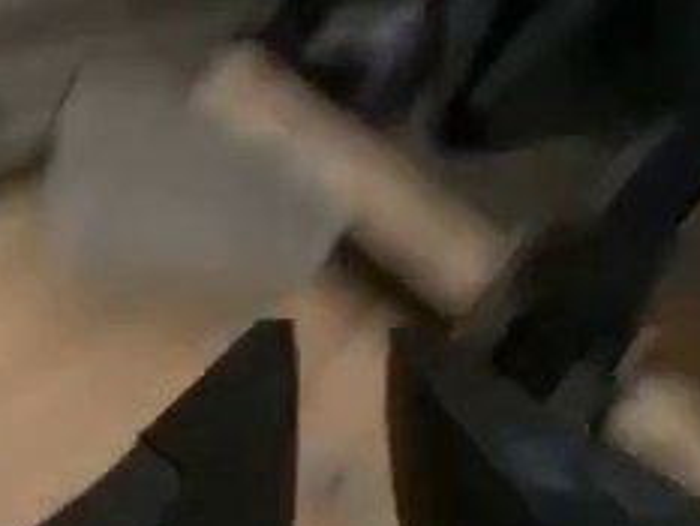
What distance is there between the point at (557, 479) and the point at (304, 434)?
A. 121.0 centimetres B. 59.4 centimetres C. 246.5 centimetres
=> B
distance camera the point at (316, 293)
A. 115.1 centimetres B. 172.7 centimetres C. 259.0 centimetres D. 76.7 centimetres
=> D
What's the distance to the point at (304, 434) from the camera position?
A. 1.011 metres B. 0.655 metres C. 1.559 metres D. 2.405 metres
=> B
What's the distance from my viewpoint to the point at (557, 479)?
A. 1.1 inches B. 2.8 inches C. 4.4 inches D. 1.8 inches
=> B
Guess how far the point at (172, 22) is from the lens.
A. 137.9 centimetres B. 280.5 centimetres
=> B
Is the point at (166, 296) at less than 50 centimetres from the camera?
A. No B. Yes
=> A
